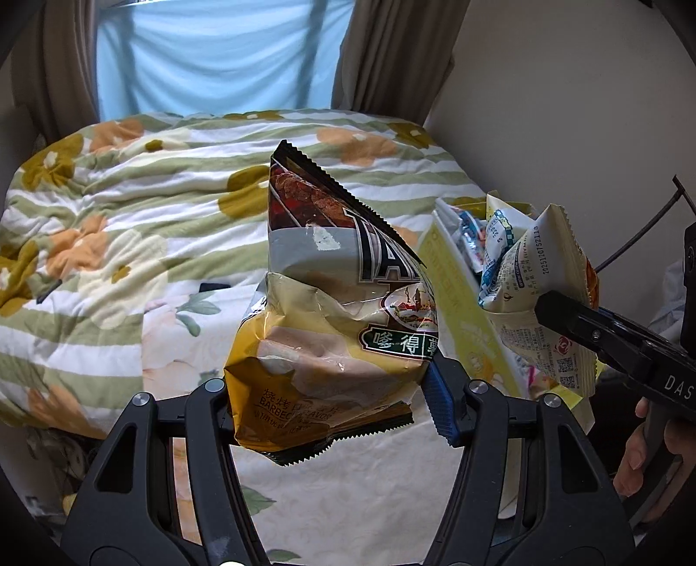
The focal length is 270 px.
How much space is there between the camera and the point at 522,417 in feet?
0.208

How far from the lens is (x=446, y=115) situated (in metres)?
1.149

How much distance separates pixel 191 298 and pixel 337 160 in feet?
2.337

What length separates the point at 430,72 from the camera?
1.031 metres

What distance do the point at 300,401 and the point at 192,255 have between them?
62.1 centimetres

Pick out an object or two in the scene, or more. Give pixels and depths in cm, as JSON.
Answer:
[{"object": "floral striped quilt", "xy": [131, 209], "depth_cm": 60.5}, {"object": "box wall", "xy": [461, 314], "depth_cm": 31.5}, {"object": "cream floral cloth", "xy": [348, 492], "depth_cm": 23.3}]

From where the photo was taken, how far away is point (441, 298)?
1.160ft

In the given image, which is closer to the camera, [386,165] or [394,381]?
[394,381]

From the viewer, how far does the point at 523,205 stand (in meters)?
0.418

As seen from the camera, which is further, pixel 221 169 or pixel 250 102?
pixel 250 102

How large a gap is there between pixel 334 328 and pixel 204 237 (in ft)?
2.112

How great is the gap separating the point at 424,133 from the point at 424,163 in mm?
328

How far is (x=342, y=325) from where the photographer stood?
89mm

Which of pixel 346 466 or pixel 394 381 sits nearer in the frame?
pixel 394 381

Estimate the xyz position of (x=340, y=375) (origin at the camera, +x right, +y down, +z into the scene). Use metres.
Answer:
(-0.002, 0.033, 0.078)

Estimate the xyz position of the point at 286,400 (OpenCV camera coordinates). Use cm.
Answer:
(-1.9, 4.2, 7.5)

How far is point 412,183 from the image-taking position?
936 mm

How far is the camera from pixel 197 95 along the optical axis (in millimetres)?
908
